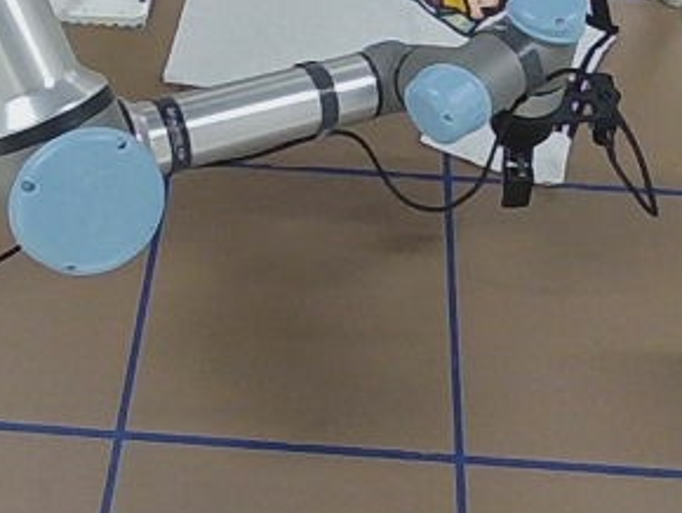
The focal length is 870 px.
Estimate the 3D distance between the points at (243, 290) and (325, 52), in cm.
44.1
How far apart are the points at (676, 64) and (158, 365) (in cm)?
92.4
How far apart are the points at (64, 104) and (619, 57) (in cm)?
102.4
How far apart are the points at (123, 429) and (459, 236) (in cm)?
50.6
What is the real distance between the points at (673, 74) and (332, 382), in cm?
74.5
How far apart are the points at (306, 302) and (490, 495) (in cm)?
31.8
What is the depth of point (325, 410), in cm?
103.7
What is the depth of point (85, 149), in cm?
63.1
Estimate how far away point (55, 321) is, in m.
1.106
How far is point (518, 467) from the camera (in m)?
1.004
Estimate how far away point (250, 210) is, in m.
1.204
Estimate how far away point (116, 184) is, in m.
0.651
